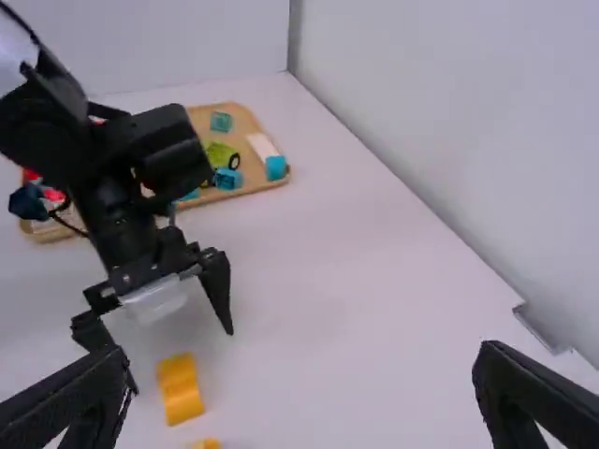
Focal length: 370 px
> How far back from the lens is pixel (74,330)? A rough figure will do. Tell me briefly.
Pixel (74,330) sits about 0.29m away.
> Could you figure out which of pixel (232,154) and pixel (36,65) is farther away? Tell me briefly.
My answer is pixel (232,154).
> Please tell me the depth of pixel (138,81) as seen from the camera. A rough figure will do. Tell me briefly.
Pixel (138,81) sits about 0.75m away.
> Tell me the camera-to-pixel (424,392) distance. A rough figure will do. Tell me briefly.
Roughly 0.37m.
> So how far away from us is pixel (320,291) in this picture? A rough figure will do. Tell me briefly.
Approximately 0.44m.
